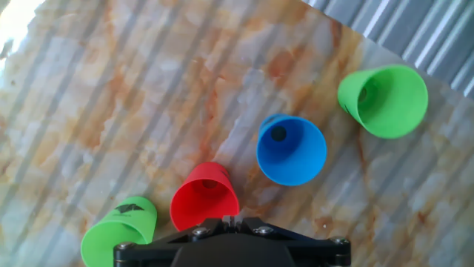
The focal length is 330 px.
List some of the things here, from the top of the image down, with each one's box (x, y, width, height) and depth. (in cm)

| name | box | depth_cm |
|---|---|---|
| green cup | [338, 65, 90, 74] | 40.5 |
| blue cup | [256, 114, 71, 71] | 44.0 |
| red cup | [170, 162, 69, 69] | 45.6 |
| green cup | [81, 197, 76, 70] | 38.3 |

